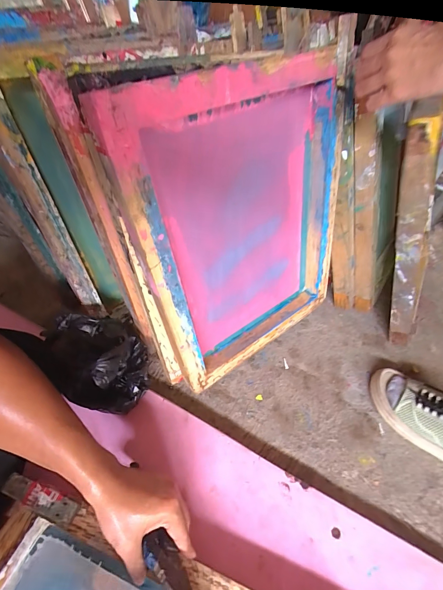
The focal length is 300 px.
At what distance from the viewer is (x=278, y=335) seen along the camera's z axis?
634mm

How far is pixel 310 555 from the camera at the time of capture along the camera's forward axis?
412 millimetres

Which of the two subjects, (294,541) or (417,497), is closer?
(294,541)

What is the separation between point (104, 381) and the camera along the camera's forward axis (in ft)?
1.473

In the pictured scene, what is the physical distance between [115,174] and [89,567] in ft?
1.615

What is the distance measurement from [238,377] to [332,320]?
10.85 inches

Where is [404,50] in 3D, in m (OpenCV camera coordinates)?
(0.181, -0.242, 0.292)

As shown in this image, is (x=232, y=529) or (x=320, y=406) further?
(x=320, y=406)

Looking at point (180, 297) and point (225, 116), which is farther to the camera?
point (180, 297)

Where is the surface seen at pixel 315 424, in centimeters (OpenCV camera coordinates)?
(17.3, 23.9, 54.4)

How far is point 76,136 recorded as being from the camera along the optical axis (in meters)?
0.367

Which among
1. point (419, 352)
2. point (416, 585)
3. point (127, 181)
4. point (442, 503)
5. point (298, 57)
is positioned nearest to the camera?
point (127, 181)

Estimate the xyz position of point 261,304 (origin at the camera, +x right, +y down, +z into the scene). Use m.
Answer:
(0.082, 0.019, 0.609)

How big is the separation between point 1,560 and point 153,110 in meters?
0.552

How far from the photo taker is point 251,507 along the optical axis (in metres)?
0.442

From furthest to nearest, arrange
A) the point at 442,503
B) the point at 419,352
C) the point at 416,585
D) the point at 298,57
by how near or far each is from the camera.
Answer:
the point at 419,352 > the point at 442,503 > the point at 416,585 > the point at 298,57

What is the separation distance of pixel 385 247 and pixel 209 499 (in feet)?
2.356

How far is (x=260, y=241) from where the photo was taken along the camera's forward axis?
53.1 centimetres

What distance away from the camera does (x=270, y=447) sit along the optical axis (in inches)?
20.26

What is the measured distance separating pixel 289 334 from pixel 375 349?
0.633 ft

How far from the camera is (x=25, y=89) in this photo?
404mm

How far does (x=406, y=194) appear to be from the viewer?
0.472 meters

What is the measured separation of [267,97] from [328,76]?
4.14 inches
